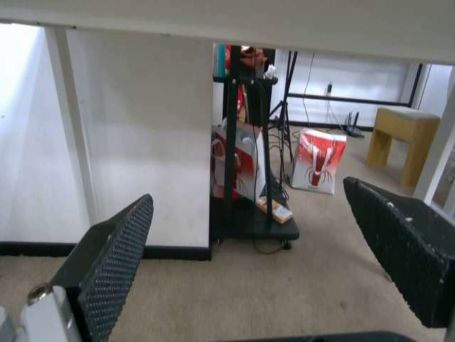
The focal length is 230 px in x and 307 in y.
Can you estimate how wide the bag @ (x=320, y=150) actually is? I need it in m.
0.27 m.
